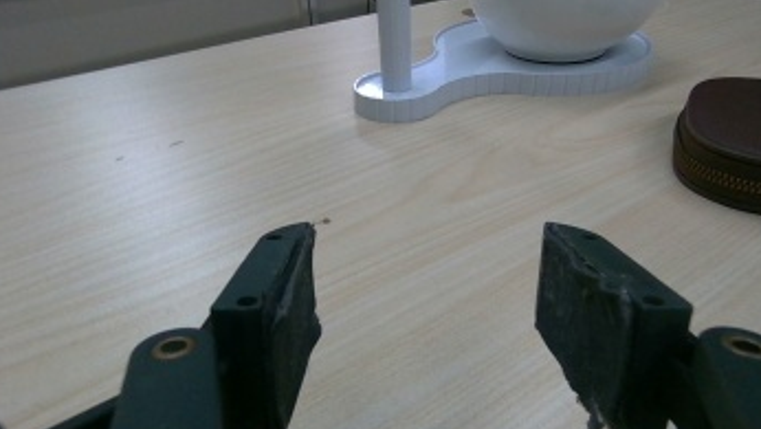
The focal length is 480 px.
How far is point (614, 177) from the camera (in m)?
0.241
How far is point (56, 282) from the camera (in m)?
0.190
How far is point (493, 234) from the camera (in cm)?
20.7
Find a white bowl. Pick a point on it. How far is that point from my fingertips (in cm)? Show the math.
Where the fingertips would meet: pixel (429, 256), depth ≈ 11.4 cm
White bowl: pixel (559, 9), depth ≈ 29.6 cm
Forward = object depth - fingertip depth = 29.6 - 11.4 = 18.2 cm
Right of the fingertips ≈ 9.7 cm
Down from the fingertips ≈ -14.2 cm
Straight-line distance = sqrt(forward^2 + right^2 + down^2) = sqrt(18.2^2 + 9.7^2 + (-14.2)^2) = 25.0 cm
